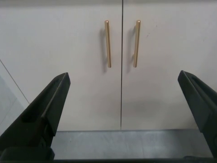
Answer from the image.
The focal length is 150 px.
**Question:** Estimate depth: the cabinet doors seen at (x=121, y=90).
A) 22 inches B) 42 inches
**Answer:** A) 22 inches

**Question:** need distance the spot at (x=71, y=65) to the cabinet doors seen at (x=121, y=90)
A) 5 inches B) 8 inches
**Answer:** B) 8 inches

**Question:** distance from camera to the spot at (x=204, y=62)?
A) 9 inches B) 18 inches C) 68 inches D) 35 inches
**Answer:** B) 18 inches

